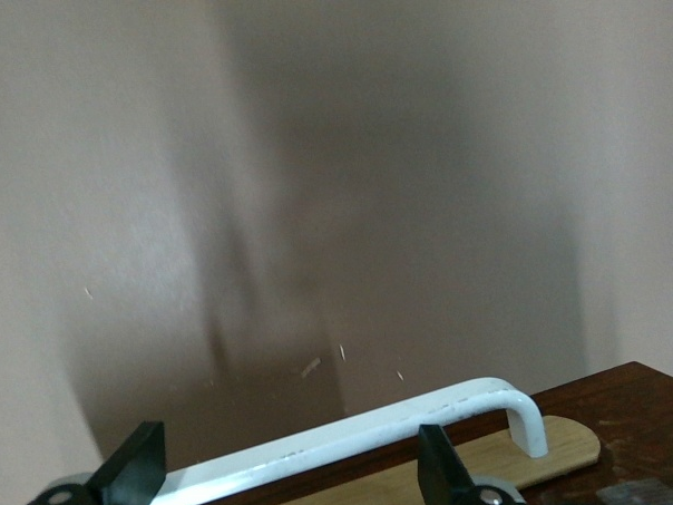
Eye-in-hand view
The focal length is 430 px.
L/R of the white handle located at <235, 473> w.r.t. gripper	Left.
